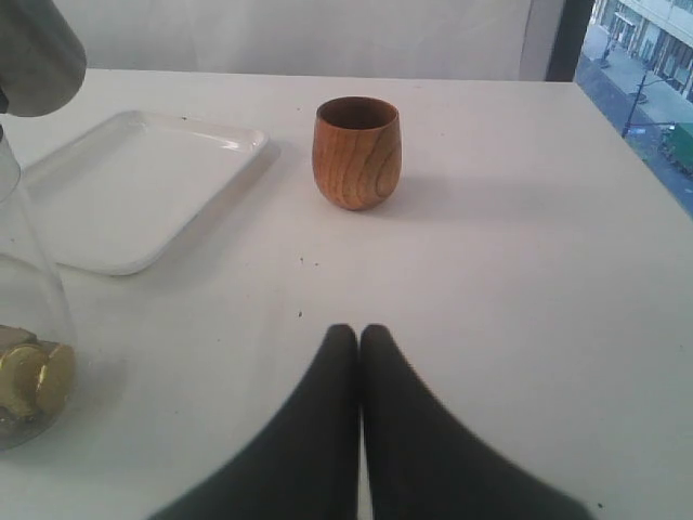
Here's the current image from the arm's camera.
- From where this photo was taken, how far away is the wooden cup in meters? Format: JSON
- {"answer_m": 0.416}
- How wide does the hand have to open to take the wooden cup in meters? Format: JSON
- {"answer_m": 0.073}
